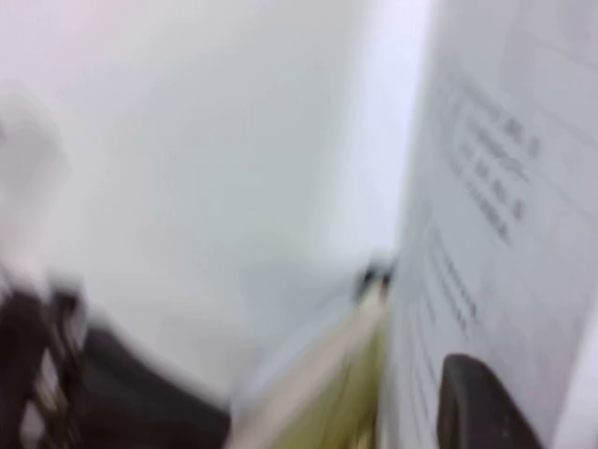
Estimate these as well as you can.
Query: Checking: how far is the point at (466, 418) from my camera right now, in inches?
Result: 3.3 in
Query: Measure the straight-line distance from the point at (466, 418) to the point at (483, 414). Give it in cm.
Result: 0.3 cm
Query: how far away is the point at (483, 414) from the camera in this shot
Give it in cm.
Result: 8.5 cm
